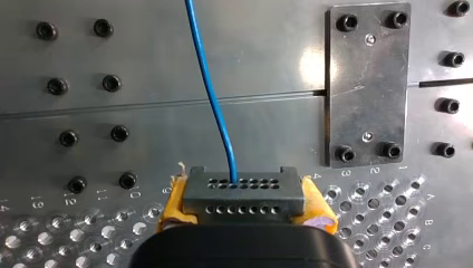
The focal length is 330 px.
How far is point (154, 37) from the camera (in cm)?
19.4
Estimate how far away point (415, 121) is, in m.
0.22
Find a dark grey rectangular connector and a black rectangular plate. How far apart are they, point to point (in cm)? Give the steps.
Dark grey rectangular connector: at (243, 192), depth ≈ 11.2 cm
Black rectangular plate: at (365, 84), depth ≈ 20.9 cm
Difference in the image plane ≈ 9.4 cm
Depth difference = 20.9 - 11.2 = 9.7 cm
Straight-line distance = √(difference in the image plane² + depth difference²) = √(9.4² + 9.7²) = 13.5 cm
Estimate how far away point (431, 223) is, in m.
0.24
